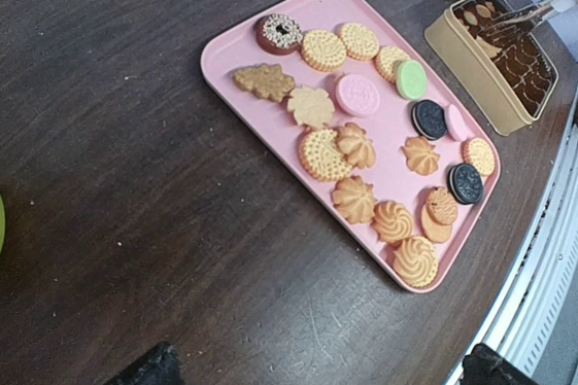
Question: Going by the image alone, is the black cookie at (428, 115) on the right or the left of the pink tray at (329, 5)?
Answer: right

Question: In which vertical direction, as seen in the image, should the gripper move to get farther from the black cookie?
Answer: down

Question: Vertically in the frame, which direction is the black cookie from the pink tray at (329, 5): down or up?
Answer: down

